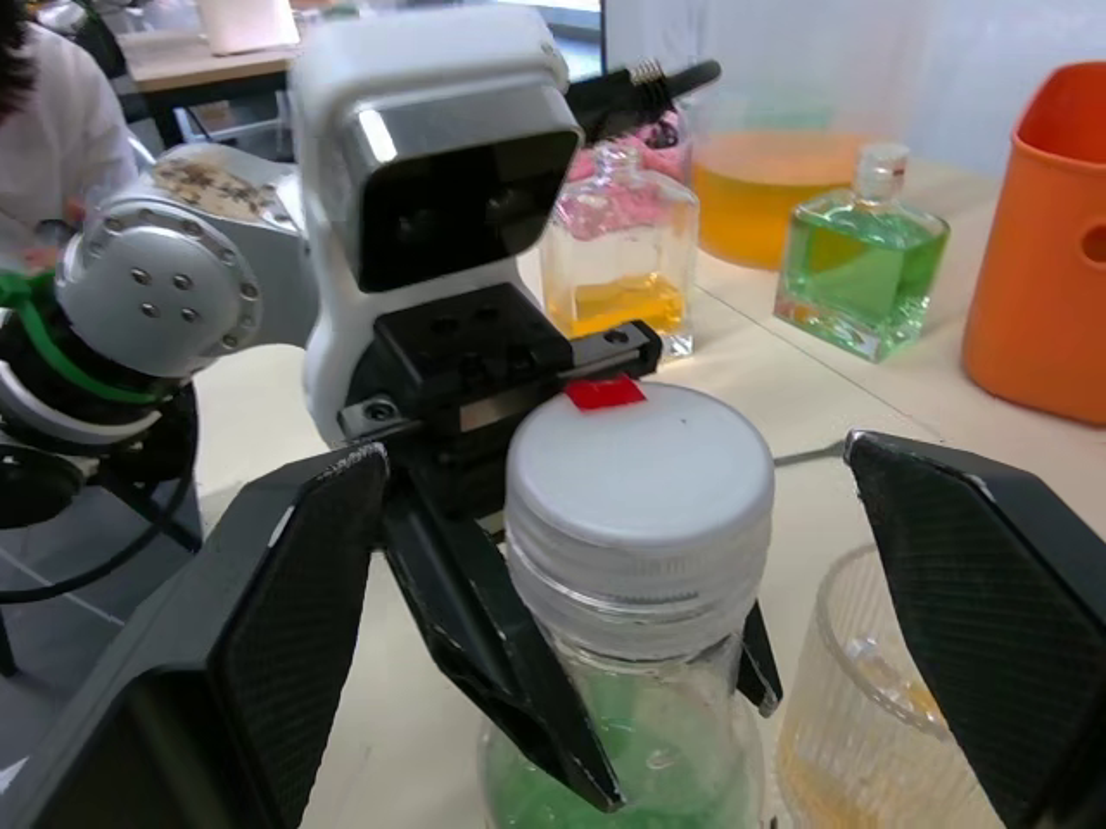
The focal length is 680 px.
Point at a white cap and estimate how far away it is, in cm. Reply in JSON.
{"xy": [640, 501], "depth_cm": 8.9}
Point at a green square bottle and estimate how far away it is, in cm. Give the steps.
Location: (861, 258)
Endpoints: (836, 342), (894, 143)
Size in the image = √((894 − 836)² + (342 − 143)²) = 207 px
Real size ≈ 12.9 cm
Depth = focal length × real size ÷ size in the image = 680 × 12.9 ÷ 207 = 42.4 cm
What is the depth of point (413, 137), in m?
0.101
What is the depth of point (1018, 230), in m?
0.354
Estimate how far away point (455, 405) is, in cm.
13.4
